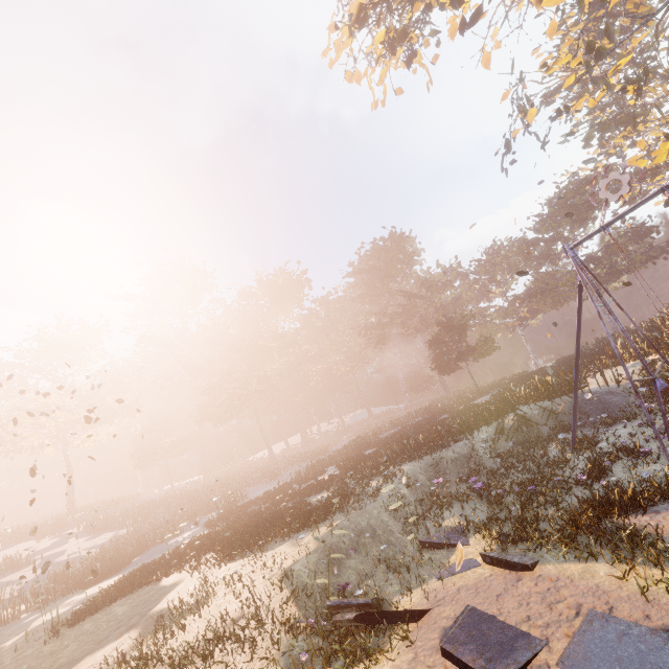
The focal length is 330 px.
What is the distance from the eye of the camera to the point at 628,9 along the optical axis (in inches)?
1155

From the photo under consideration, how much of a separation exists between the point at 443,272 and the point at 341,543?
4228 centimetres

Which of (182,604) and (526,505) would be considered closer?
(526,505)

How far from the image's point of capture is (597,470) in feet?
29.0

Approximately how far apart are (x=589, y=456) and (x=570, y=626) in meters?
6.41

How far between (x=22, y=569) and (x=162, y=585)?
81.2 ft

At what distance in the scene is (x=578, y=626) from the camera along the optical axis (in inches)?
189

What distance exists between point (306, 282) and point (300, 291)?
7.46ft

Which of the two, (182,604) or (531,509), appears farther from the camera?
(182,604)

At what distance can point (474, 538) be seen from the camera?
28.5 ft

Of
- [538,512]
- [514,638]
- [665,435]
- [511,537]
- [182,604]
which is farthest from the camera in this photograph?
[182,604]

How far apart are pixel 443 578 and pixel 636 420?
10.2 m

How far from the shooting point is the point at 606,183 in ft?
29.5

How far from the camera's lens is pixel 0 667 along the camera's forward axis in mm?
11305

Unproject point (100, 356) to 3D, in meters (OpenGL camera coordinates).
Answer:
(-35.64, -3.43, -51.03)

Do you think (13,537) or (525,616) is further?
(13,537)

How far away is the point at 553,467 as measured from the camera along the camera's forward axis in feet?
35.4

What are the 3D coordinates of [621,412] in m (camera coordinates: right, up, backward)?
(11.33, -3.07, -13.20)

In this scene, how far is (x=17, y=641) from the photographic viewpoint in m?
13.7

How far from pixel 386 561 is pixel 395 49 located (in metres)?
22.8

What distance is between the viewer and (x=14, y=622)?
712 inches

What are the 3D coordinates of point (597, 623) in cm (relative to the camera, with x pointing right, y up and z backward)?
(370, -407, -471)

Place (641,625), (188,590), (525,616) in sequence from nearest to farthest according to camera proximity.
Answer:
(641,625) < (525,616) < (188,590)
